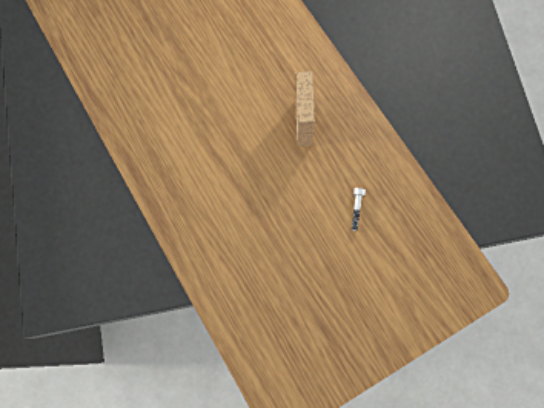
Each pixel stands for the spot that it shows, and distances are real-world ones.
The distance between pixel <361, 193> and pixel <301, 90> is 5.4 inches.
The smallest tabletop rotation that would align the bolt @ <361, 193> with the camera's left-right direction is 81 degrees.
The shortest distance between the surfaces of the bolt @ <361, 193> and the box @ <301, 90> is 2.9 inches.
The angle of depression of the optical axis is 76 degrees.
